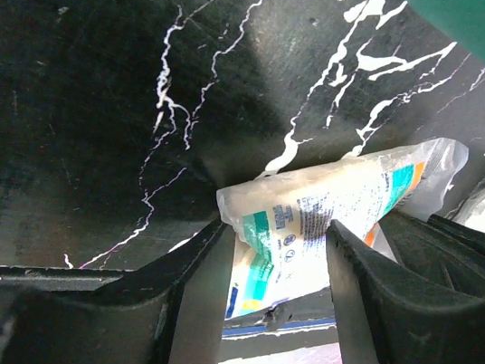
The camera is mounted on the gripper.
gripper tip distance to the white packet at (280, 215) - 1.2 cm
